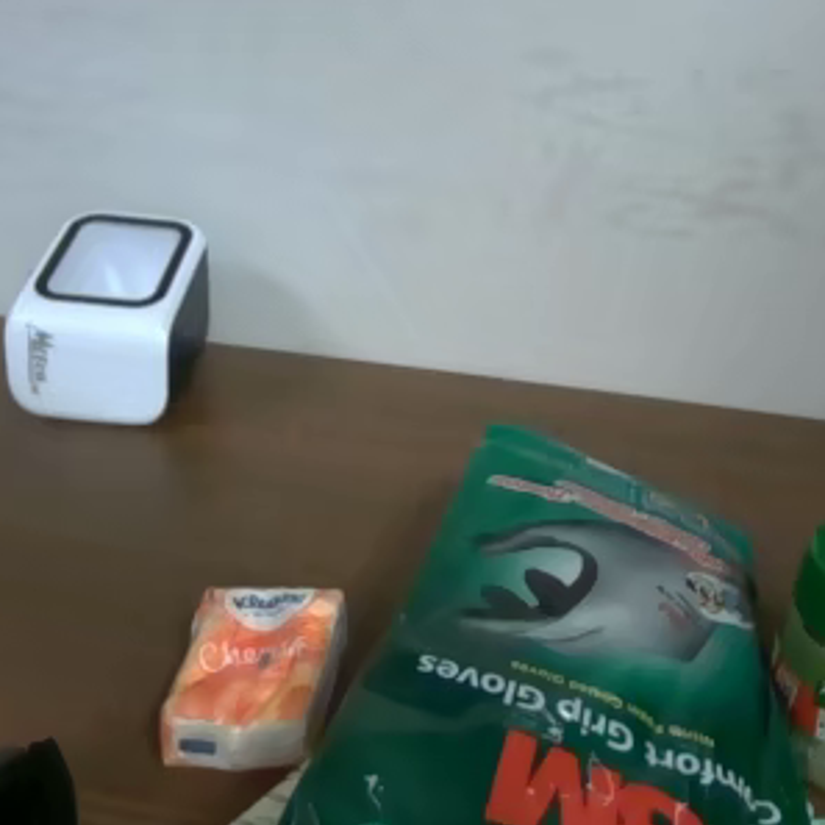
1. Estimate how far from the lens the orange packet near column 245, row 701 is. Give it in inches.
12.0 inches from the camera.
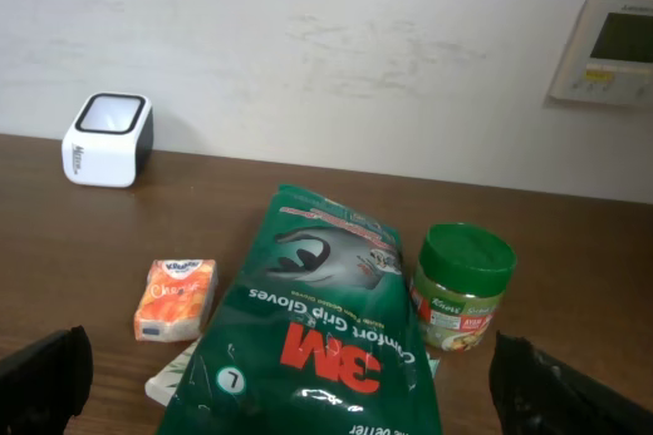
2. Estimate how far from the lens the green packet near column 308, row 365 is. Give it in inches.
8.6 inches from the camera.
